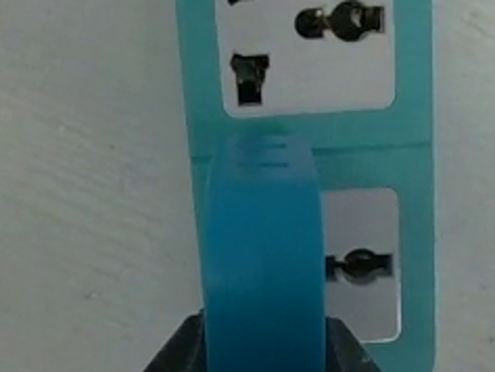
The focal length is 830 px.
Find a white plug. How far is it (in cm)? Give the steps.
Location: (303, 1)
Edges: (218, 28), (393, 16)
Apparent size = sqrt((393 - 218)^2 + (28 - 16)^2) = 175 px
Actual size ≈ 3.3 cm
Depth = focal length * actual size / apparent size = 830 * 3.3 / 175 = 15.7 cm
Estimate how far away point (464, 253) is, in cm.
20.1
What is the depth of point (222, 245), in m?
0.11
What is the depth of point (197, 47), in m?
0.16
